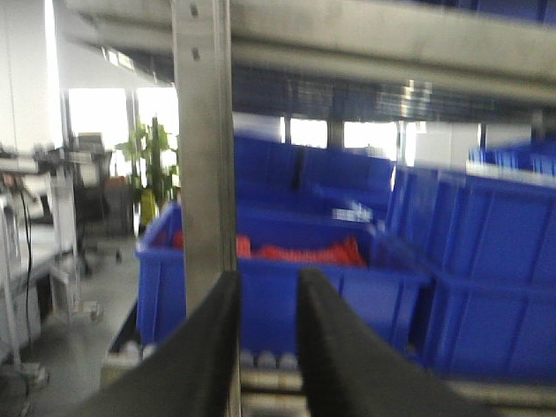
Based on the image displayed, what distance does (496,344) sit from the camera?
2.355ft

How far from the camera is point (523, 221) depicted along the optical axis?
679mm

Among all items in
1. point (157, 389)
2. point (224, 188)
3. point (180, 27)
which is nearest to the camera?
point (157, 389)

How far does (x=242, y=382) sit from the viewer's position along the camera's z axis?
63.4cm

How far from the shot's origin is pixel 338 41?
0.526 metres

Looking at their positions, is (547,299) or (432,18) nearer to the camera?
(432,18)

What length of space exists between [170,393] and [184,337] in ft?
0.058

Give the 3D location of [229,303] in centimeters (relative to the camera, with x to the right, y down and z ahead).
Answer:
(-1.1, 2.2, 10.0)

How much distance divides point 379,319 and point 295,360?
5.99 inches

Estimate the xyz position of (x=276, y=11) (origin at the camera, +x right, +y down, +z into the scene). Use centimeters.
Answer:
(-0.2, -22.2, 48.7)

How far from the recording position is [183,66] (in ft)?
1.480

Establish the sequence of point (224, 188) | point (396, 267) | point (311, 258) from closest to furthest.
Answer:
point (224, 188)
point (396, 267)
point (311, 258)

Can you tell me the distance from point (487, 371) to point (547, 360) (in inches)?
4.04

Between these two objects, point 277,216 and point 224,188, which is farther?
point 277,216

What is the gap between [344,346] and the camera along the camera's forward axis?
8.0 cm

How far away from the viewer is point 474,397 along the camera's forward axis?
654mm

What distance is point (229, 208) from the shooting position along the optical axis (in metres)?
0.529

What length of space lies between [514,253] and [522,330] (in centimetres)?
13.1

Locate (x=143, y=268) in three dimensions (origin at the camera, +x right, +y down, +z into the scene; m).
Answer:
(-0.203, 0.090, 0.663)

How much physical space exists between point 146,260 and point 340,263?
17.84 inches

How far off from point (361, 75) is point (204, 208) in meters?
0.264

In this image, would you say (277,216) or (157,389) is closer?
(157,389)

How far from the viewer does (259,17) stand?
48.8 cm
